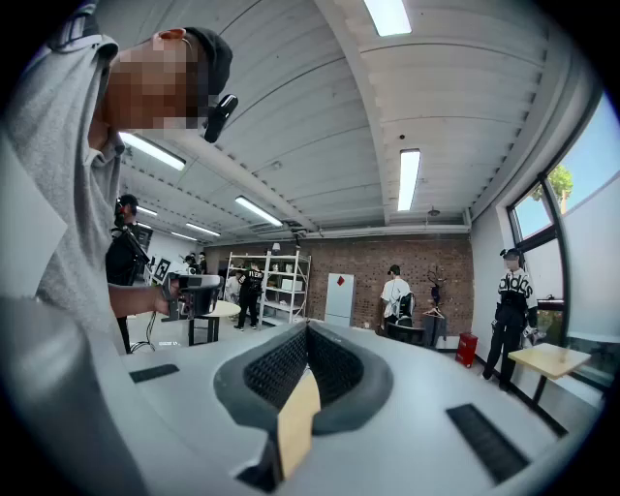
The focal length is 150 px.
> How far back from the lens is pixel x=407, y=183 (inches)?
Depth: 58.9 inches.
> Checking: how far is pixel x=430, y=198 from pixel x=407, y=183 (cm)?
114.0 centimetres or so.
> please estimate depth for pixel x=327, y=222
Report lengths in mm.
Its depth is about 3727 millimetres.
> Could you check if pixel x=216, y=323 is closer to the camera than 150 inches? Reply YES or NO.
YES
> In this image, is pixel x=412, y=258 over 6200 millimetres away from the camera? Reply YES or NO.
NO
